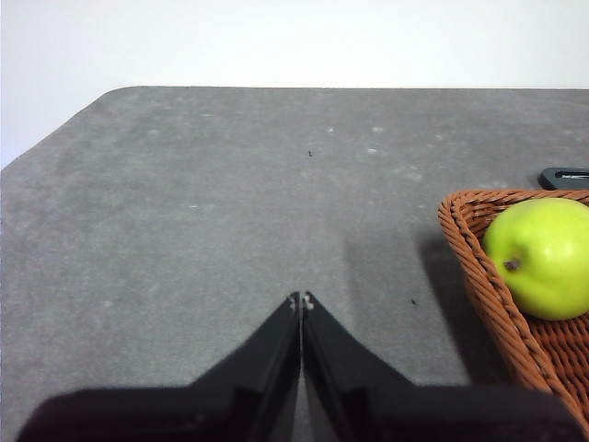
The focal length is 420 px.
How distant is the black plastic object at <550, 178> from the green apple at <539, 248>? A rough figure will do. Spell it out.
Ten inches
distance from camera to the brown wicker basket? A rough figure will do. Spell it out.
Seven inches
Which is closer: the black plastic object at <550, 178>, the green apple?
The green apple
